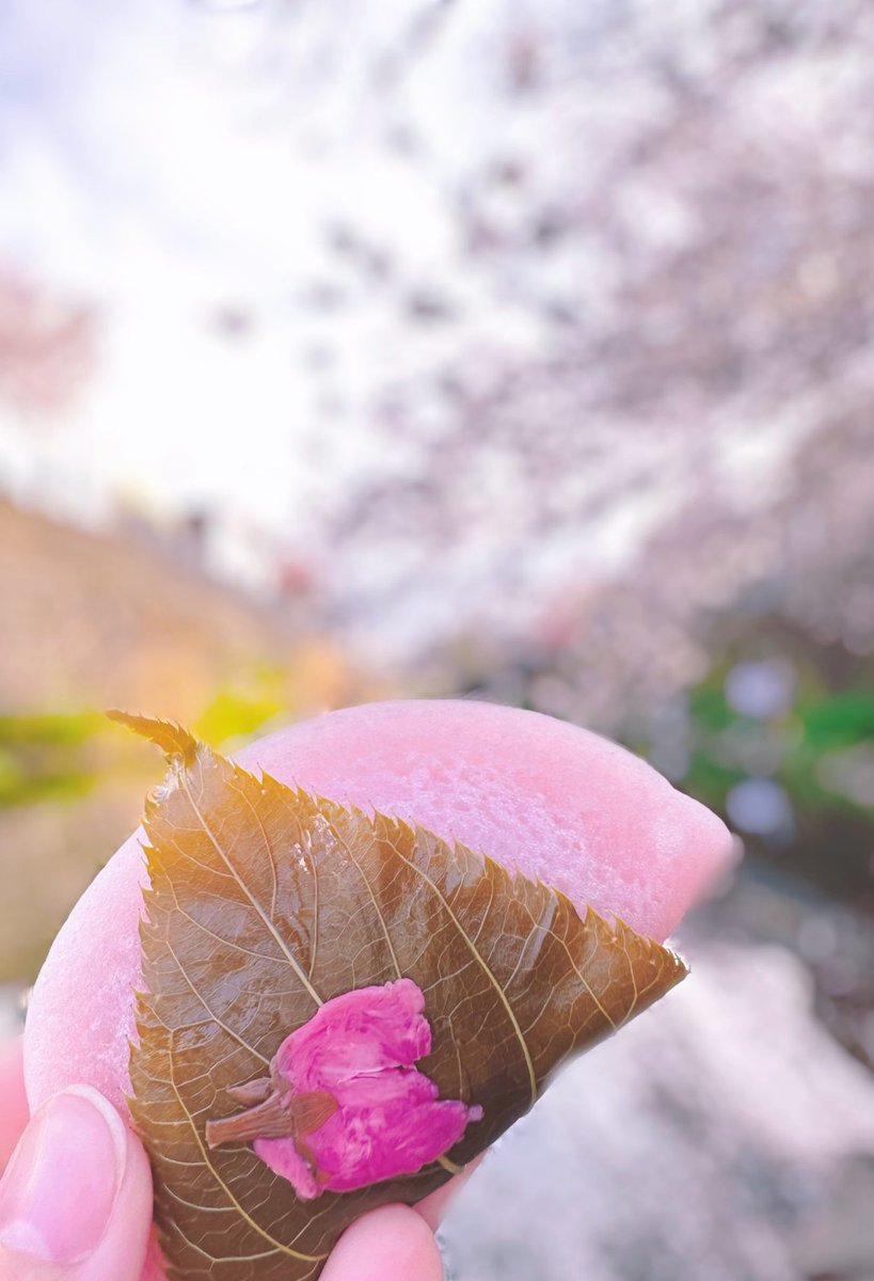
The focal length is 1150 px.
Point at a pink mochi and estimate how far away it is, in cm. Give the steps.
Position in the image: (434, 788)
Edge pixels: (45, 967), (650, 768)
Apparent size = sqrt((650 - 45)^2 + (967 - 768)^2) = 637 px
Real size ≈ 7.2 cm
Depth = focal length * real size / apparent size = 1150 * 7.2 / 637 = 13.0 cm
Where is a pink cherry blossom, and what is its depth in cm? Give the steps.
Position in the image: (351, 1096)
Edge pixels: (259, 1155), (428, 1043)
Apparent size = sqrt((428 - 259)^2 + (1155 - 1043)^2) = 203 px
Real size ≈ 2.1 cm
Depth = focal length * real size / apparent size = 1150 * 2.1 / 203 = 11.9 cm
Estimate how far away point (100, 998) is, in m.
0.124
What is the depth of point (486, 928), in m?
0.119
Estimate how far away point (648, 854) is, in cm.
12.9
